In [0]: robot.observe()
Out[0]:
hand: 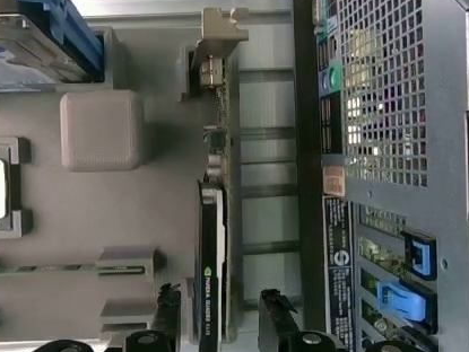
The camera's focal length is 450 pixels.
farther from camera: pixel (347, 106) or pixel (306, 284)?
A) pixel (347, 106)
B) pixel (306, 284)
B)

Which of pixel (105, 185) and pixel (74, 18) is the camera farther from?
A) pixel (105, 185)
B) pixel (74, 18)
A)

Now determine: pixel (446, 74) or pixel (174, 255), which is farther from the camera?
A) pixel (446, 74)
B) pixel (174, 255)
B)

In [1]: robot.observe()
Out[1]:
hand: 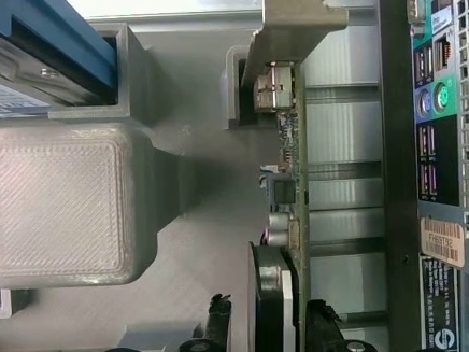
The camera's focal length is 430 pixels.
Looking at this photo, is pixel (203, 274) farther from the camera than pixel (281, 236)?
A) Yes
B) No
A)

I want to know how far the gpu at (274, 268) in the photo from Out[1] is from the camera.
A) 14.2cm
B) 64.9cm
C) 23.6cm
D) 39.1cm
A)

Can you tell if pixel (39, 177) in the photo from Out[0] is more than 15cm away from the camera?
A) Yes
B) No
A)

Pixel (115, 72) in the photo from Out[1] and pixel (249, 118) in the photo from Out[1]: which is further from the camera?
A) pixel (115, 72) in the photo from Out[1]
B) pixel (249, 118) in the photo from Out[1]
B)

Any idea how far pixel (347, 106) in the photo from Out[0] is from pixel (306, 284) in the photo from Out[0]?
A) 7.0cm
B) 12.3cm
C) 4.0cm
B)

